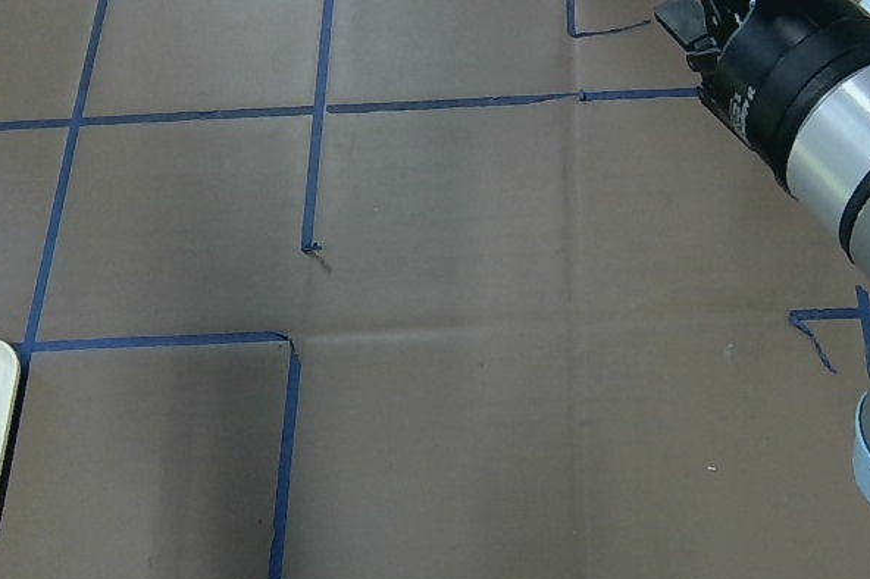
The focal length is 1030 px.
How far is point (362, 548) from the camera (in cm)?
81.2
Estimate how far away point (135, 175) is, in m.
0.979
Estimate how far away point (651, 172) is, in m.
0.946
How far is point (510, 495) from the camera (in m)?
0.827
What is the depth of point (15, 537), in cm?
83.2
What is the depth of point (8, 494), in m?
0.848
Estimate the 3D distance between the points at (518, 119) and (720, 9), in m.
0.523
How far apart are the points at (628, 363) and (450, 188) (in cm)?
24.0
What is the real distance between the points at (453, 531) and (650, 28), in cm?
52.8
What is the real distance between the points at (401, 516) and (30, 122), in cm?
55.9
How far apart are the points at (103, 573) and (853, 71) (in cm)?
68.9
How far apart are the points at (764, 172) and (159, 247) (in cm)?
55.9
